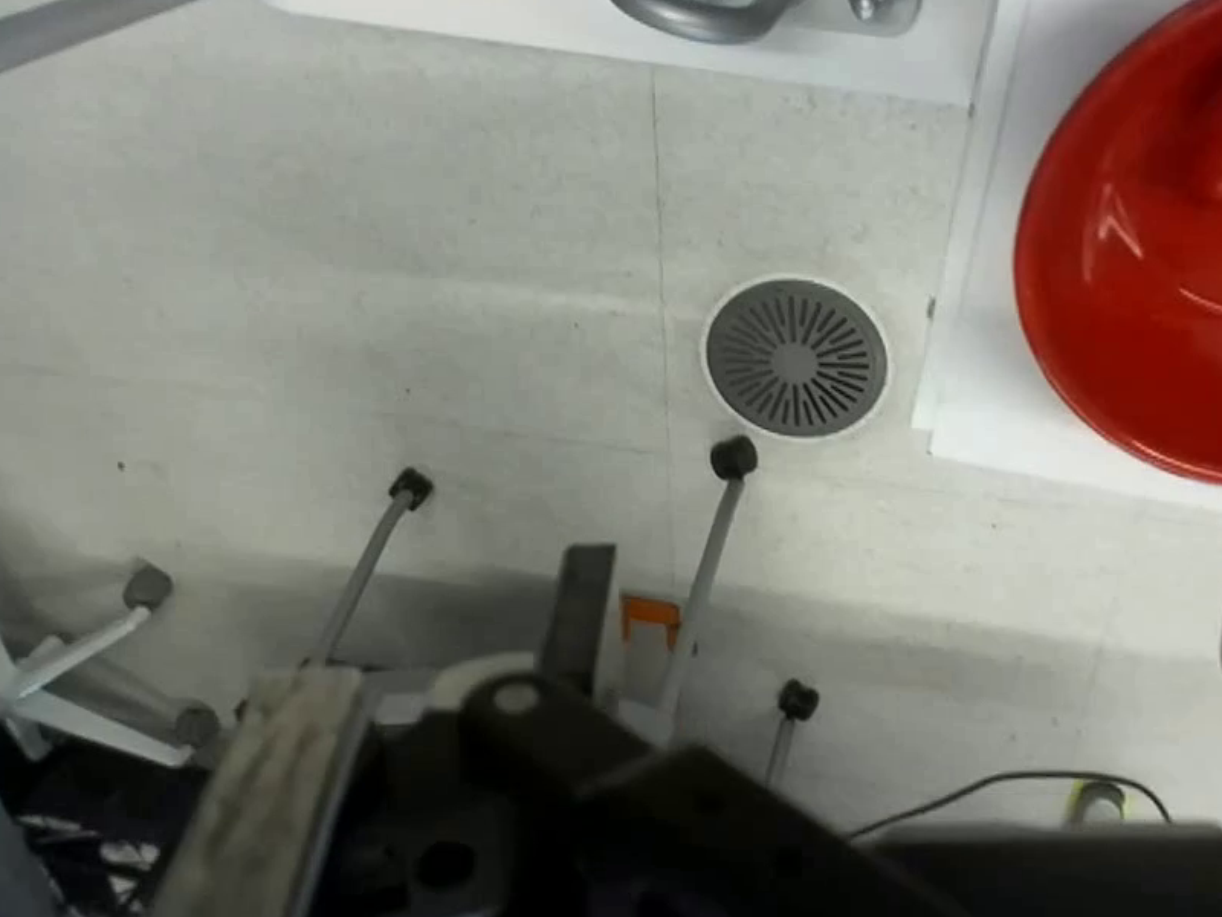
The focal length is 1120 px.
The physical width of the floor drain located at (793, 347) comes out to 0.24 metres.
